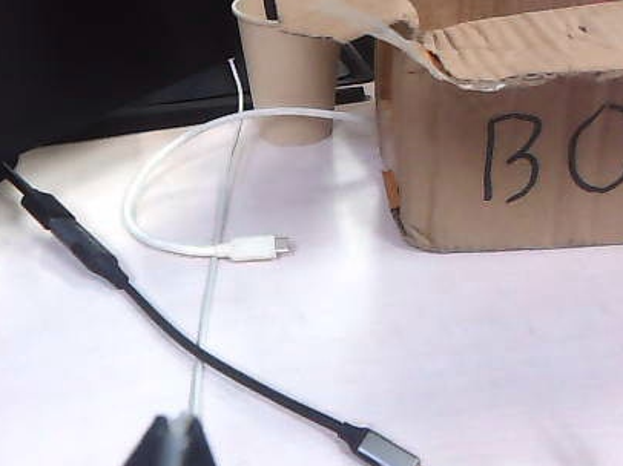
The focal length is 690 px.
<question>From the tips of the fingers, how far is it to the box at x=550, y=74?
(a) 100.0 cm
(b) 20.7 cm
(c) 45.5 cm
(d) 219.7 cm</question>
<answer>b</answer>
